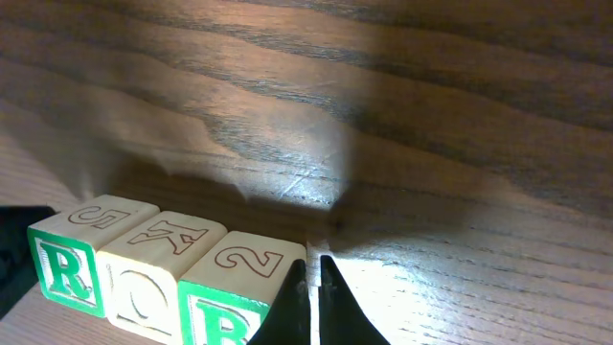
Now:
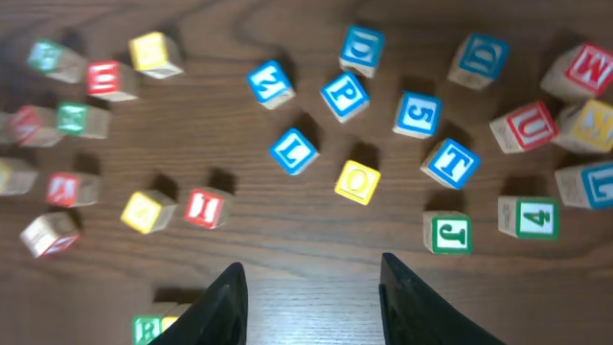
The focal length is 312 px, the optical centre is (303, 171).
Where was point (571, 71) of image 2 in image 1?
out of view
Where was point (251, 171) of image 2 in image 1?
out of view
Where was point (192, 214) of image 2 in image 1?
out of view
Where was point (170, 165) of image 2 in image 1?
out of view
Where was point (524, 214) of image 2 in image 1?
out of view
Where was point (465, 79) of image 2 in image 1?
out of view
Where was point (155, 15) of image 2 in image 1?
out of view
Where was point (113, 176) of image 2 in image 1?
out of view
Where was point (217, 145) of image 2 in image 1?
out of view
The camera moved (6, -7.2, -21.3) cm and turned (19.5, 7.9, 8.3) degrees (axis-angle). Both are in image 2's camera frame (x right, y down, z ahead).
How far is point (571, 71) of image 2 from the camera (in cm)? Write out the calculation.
Match in image 1: out of view, so can't triangulate
Depth: about 23.4 cm
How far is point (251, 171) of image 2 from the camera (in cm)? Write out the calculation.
Match in image 1: out of view, so can't triangulate
Depth: about 30.3 cm
